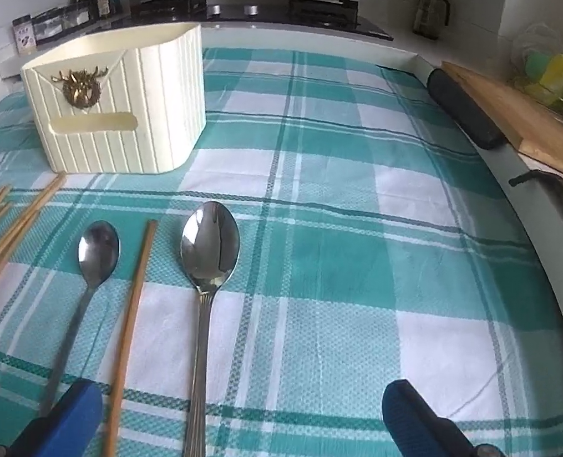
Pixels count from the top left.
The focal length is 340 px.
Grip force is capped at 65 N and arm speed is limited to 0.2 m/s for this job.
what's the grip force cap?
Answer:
65 N
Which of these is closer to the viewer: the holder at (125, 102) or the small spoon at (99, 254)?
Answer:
the small spoon
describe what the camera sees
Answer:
A kitchen counter covered with a teal and white plaid cloth, with two metal spoons, some thin wooden sticks and a cream ribbed holder on it.
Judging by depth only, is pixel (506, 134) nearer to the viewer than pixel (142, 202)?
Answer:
no
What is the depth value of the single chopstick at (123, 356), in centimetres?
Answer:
16.9 cm
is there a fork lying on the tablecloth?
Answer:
No, there's no fork on the cloth.
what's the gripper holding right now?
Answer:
Nothing, it's empty
